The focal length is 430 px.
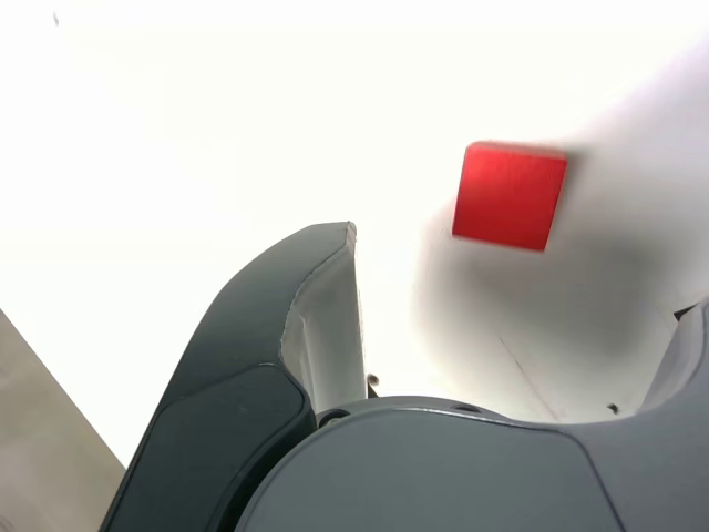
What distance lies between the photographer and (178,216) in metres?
0.29

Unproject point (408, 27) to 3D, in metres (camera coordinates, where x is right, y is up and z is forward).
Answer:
(0.027, 0.115, 0.207)

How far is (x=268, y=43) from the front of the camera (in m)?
0.23

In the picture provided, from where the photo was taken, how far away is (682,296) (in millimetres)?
207

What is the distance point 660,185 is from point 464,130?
0.09m

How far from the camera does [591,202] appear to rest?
206 mm

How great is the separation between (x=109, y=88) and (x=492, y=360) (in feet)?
0.97

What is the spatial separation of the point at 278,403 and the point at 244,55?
0.739 ft

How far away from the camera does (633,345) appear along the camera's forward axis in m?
0.22

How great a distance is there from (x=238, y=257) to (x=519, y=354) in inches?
7.26

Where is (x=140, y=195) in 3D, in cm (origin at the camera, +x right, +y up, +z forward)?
(-14.7, 4.9, 29.9)

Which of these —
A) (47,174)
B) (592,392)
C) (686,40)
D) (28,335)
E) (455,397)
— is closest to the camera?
(686,40)

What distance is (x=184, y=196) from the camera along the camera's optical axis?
0.29m

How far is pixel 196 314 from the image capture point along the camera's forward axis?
0.32 m

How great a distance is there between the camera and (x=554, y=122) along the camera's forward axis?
0.656ft

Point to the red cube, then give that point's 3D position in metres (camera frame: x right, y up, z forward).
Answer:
(511,195), at (0.068, 0.030, 0.182)

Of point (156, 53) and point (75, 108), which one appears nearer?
point (156, 53)

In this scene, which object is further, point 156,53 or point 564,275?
point 156,53
